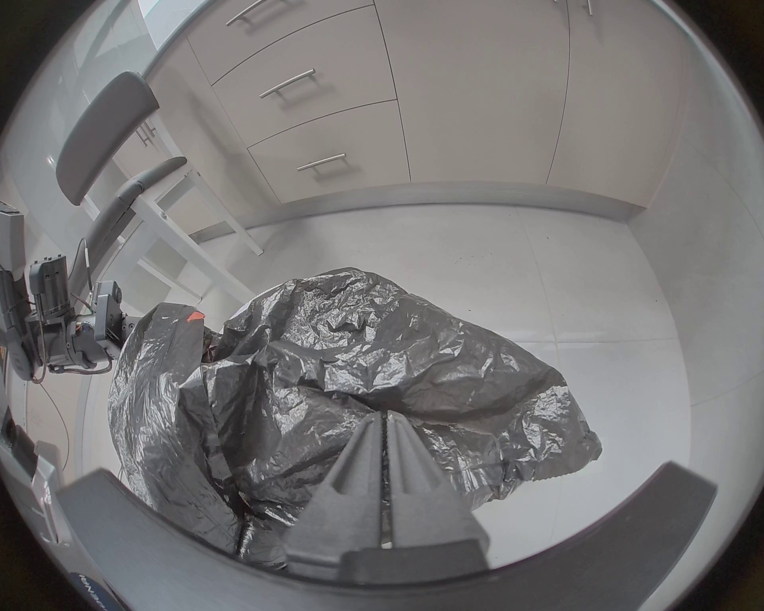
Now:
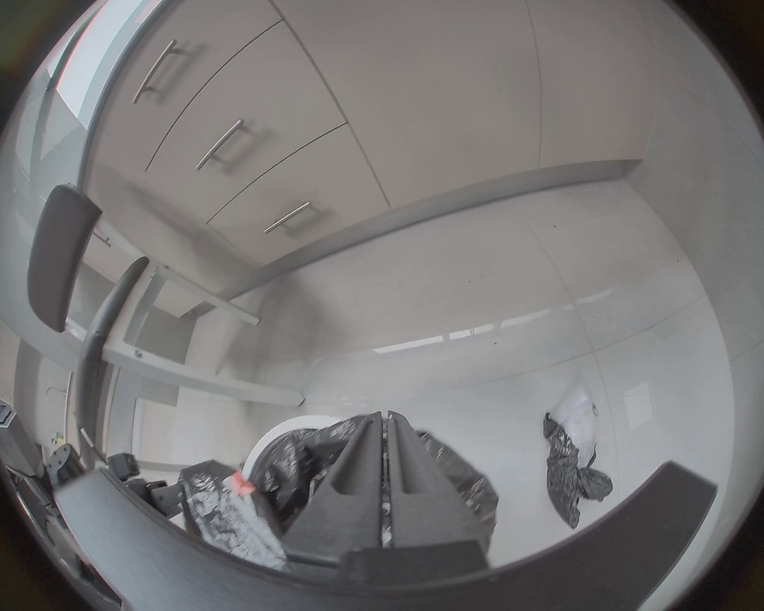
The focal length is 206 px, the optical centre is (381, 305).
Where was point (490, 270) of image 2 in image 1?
[480, 254]
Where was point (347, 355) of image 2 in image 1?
hidden
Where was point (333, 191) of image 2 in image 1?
[367, 151]
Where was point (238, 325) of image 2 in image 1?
[241, 252]
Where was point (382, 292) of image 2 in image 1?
[382, 249]
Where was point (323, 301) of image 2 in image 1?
[328, 246]
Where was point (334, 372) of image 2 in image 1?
hidden
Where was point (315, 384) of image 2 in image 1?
hidden
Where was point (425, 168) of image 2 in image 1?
[448, 155]
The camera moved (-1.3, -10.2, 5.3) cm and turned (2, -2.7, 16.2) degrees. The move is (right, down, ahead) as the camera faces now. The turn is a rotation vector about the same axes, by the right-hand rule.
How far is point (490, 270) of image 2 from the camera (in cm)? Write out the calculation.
Match in image 1: (480, 254)
Lens distortion: too large to triangulate
Estimated depth ≈ 42.3 cm
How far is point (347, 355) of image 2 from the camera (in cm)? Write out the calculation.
Match in image 1: hidden, so can't triangulate
Estimated depth ≈ 47.3 cm
